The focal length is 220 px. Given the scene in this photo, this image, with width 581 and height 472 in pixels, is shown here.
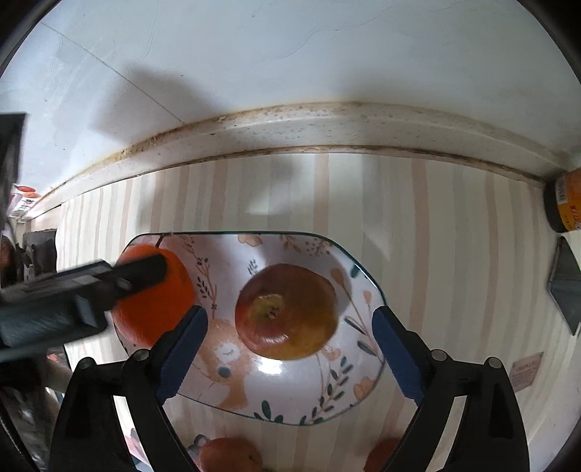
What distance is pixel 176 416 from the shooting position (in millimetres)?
202

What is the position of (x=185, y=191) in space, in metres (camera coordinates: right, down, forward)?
(-0.106, -0.057, 0.208)

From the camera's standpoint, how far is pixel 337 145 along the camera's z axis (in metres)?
0.176

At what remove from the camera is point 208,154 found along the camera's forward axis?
0.198 meters

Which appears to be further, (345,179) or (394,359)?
(345,179)

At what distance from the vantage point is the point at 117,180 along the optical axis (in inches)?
9.48

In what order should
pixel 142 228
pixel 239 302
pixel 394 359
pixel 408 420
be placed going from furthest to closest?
1. pixel 142 228
2. pixel 408 420
3. pixel 239 302
4. pixel 394 359

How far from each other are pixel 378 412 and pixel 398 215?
180 millimetres

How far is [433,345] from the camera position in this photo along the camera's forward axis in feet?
0.494

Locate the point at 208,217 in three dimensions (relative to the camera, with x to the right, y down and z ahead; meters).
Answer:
(-0.075, -0.028, 0.200)

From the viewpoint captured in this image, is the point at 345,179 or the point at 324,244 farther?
the point at 345,179

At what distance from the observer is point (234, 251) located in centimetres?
17.4

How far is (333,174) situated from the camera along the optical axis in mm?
177

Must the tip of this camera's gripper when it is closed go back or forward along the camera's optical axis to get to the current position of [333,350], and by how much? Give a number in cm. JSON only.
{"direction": "forward", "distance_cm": 3.1}

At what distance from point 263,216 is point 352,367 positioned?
5.62 inches

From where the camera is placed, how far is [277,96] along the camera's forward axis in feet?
0.430

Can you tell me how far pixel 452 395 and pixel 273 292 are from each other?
3.85 inches

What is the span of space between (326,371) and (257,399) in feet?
0.221

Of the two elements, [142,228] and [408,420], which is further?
[142,228]

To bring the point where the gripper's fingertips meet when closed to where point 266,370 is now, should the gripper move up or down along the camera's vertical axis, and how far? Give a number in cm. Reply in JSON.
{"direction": "down", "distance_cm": 6.9}

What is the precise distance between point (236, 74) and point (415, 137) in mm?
139

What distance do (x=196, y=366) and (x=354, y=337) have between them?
15.3 centimetres

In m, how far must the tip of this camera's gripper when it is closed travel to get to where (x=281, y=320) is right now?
0.015

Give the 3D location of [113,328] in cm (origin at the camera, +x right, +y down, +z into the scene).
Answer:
(-24.6, 11.3, 22.9)

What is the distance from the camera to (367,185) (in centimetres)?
17.0

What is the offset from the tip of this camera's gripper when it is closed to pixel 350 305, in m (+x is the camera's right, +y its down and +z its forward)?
(0.044, 0.006, 0.027)

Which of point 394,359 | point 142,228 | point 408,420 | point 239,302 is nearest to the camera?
point 394,359
